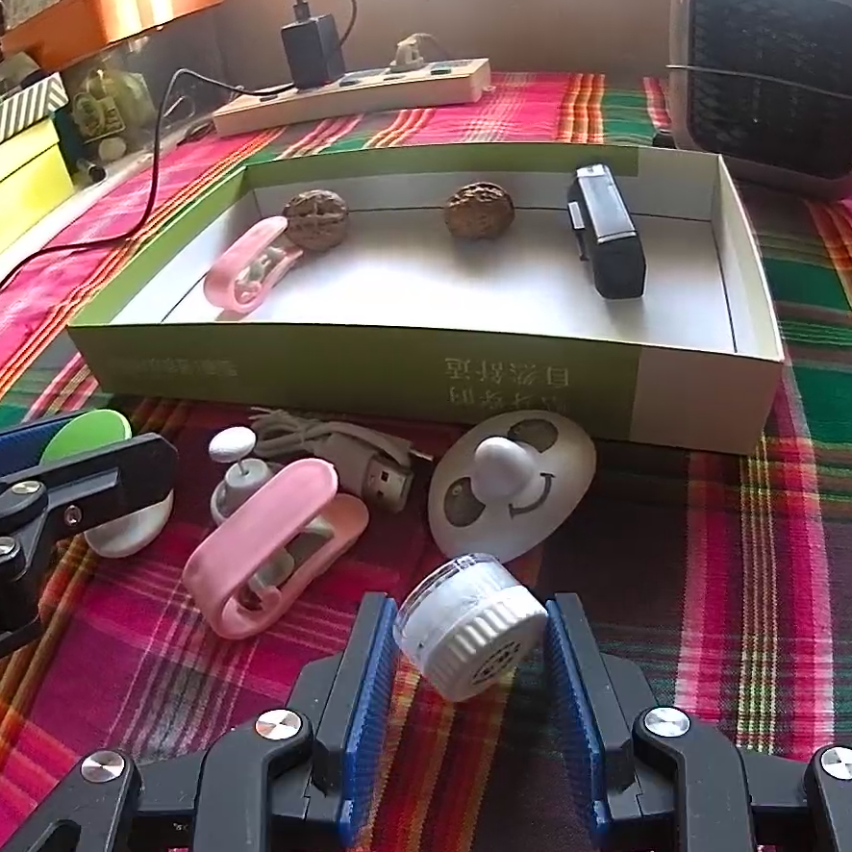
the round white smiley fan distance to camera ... 132 mm
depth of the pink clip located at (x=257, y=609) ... 138 mm
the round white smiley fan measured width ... 43 mm
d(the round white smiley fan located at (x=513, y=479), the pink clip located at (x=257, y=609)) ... 71 mm
